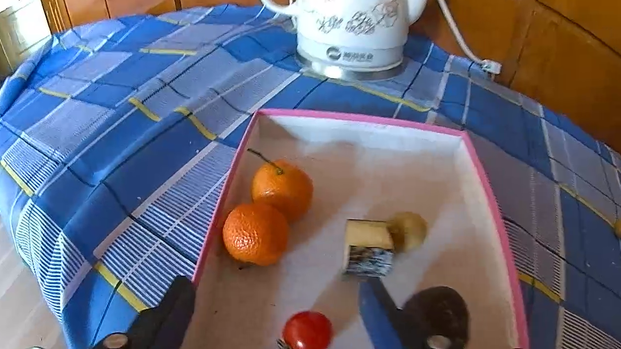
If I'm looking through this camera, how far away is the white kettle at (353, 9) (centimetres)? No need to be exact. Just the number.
28

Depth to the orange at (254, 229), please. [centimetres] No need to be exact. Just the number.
16

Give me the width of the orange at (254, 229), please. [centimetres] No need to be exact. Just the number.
4

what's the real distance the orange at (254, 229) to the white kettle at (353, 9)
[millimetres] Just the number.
274

